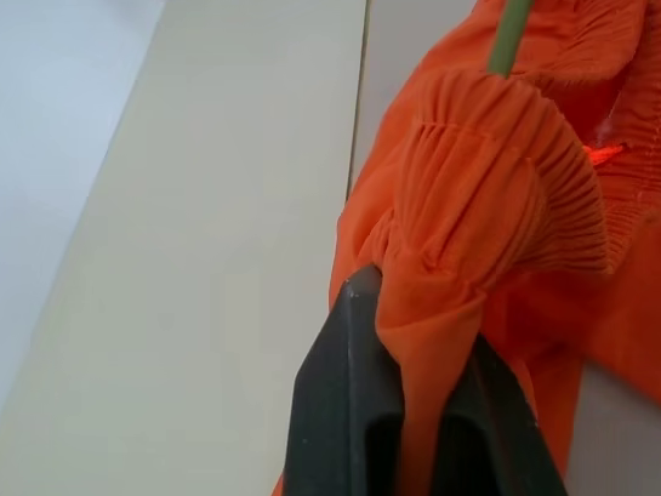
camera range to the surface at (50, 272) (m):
0.529
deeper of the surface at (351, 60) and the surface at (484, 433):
surface at (351, 60)
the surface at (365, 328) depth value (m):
0.065
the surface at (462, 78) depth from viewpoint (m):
0.063
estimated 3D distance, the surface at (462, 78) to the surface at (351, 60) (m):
0.405
